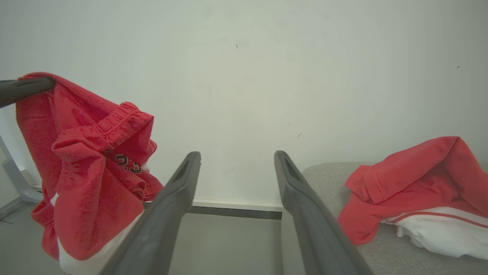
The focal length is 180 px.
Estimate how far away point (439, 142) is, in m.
0.213
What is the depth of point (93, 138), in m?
0.166
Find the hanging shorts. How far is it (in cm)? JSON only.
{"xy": [83, 164], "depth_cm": 15.8}
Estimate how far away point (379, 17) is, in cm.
40.2
